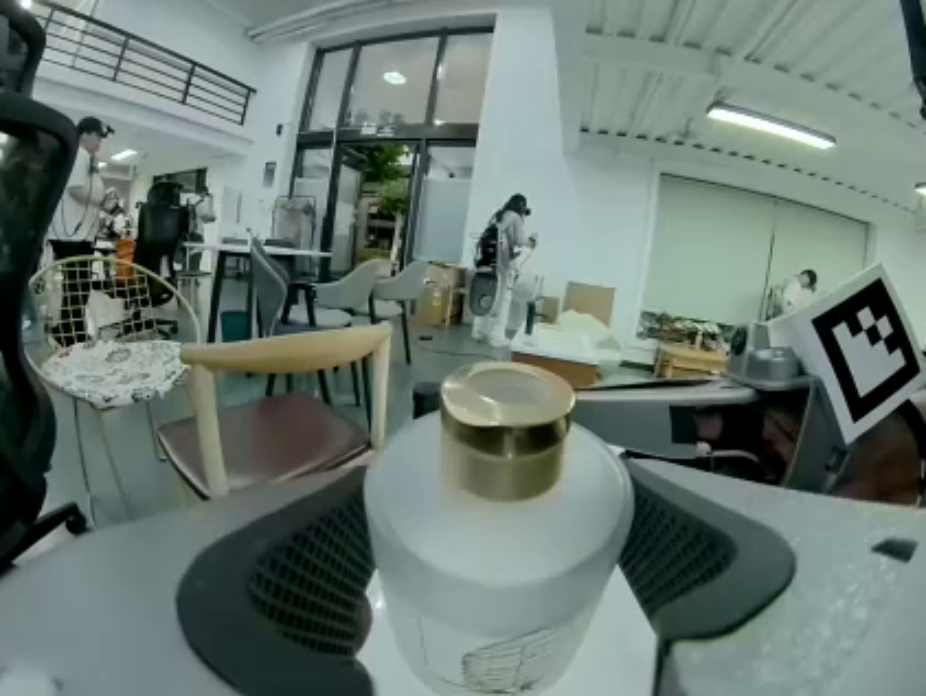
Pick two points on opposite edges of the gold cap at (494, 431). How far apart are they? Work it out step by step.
Actual size ≈ 2.4 cm
Endpoints: (444, 431), (567, 431)
Size in the image = 567 - 444 = 123 px
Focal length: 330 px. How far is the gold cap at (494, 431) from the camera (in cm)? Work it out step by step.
Depth = focal length * actual size / size in the image = 330 * 2.4 / 123 = 6.4 cm
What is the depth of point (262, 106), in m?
4.284
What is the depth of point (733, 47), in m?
1.710
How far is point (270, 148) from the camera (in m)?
4.376
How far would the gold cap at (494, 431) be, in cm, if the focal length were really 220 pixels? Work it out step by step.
Depth = focal length * actual size / size in the image = 220 * 2.4 / 123 = 4.3 cm
